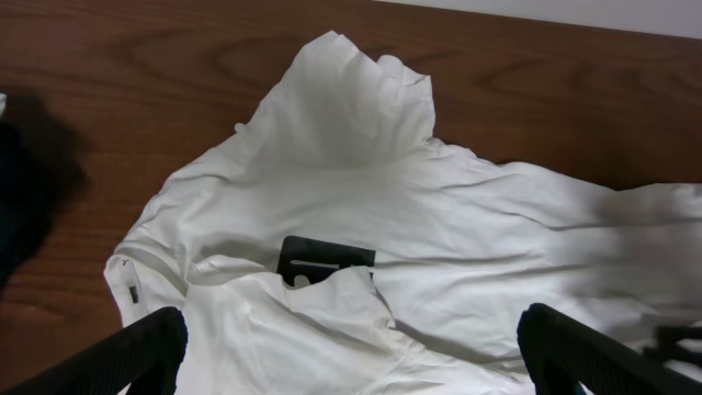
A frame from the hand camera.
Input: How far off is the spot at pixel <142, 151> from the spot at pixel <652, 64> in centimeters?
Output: Approximately 65.2cm.
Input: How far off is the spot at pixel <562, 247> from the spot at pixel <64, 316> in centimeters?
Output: Approximately 45.5cm.
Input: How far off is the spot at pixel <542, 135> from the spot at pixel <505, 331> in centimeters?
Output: Approximately 23.1cm.
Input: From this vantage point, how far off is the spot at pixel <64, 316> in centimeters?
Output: It's roughly 27.2cm from the lens.
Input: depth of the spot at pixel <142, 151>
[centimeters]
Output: Maybe 32.1cm.
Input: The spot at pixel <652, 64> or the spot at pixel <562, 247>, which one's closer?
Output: The spot at pixel <562, 247>.
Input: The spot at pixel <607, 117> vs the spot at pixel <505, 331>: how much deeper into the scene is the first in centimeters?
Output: Just about 11.2cm.
